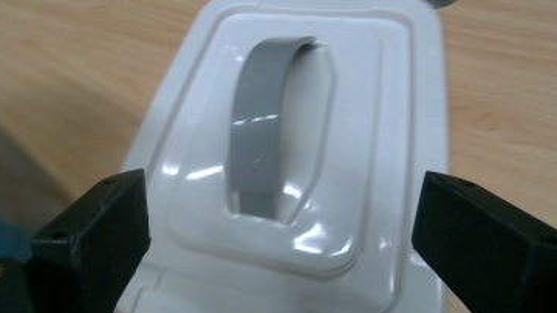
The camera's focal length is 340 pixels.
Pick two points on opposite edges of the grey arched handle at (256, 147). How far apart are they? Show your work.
True size ≈ 9.2 cm
Edge pixels: (243, 213), (279, 40)
Size in the image = √((279 - 243)² + (213 - 40)²) = 177 px
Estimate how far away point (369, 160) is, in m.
0.179
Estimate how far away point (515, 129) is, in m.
0.182
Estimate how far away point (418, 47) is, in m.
0.207
